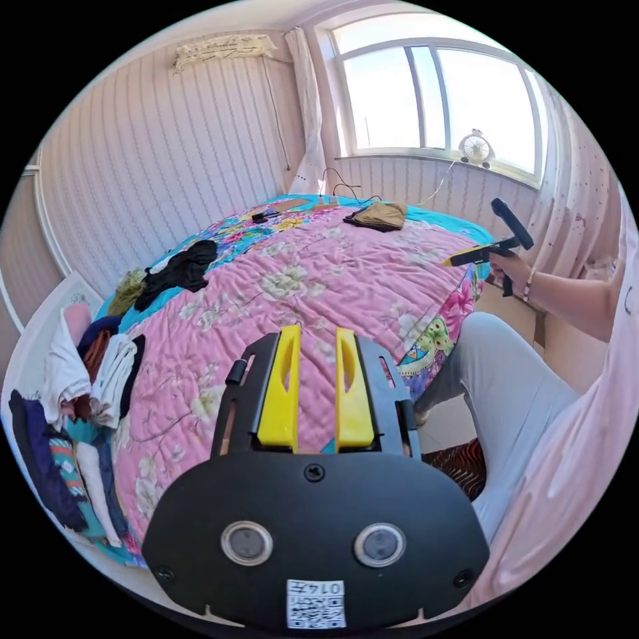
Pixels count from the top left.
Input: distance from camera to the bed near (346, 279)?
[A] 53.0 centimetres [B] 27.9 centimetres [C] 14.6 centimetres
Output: [A] 53.0 centimetres
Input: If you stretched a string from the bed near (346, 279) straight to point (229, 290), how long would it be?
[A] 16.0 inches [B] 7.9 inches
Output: [A] 16.0 inches
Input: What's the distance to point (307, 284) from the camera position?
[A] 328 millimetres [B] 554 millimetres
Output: [B] 554 millimetres
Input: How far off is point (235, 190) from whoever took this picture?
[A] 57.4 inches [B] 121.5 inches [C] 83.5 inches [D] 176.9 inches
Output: [A] 57.4 inches
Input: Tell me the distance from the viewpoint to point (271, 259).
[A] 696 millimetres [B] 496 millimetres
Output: [A] 696 millimetres
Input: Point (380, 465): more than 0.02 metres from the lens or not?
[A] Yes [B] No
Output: [A] Yes
